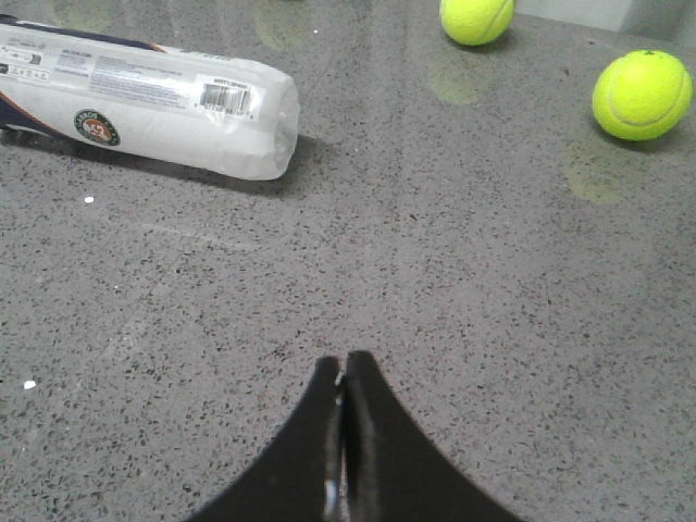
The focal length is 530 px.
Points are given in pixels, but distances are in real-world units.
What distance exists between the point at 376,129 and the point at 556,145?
140 millimetres

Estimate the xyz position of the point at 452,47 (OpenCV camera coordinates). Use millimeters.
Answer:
(105, -195, 523)

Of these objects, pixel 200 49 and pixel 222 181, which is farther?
pixel 200 49

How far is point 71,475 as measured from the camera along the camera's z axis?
233 mm

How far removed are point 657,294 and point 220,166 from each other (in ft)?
0.911

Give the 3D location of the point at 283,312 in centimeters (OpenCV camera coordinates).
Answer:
(-3.4, 3.6, 29.8)

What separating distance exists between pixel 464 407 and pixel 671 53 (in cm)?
47.2

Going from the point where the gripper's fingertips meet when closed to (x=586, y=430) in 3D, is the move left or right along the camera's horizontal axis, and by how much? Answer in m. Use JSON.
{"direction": "right", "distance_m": 0.114}

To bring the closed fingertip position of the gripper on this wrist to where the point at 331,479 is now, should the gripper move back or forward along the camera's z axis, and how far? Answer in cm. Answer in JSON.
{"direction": "back", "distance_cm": 4.6}

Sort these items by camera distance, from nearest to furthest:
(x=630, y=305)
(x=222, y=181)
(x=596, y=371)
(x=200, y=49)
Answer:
(x=596, y=371)
(x=630, y=305)
(x=222, y=181)
(x=200, y=49)

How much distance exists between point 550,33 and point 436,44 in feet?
0.418

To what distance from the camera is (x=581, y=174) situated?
0.397 metres

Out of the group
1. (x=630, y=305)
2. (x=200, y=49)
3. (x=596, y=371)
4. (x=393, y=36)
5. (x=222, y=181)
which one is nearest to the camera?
(x=596, y=371)

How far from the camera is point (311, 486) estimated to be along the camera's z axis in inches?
2.67

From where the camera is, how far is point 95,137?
1.136 ft

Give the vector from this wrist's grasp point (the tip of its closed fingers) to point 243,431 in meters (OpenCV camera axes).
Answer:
(-0.050, 0.053, 0.134)

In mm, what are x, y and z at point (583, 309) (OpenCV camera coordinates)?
(138, 35, 311)

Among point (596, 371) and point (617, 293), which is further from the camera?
point (617, 293)

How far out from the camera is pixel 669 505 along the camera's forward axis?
0.238 meters

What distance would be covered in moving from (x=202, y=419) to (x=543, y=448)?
0.526ft

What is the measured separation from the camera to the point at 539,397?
0.888ft

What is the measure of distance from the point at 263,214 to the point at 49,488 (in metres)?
0.188

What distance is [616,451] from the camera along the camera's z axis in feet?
0.831

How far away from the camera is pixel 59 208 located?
34.5cm

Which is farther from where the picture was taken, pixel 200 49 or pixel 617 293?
pixel 200 49

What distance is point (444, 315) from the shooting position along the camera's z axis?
0.991 ft

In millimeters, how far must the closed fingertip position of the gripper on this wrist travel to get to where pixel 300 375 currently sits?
160
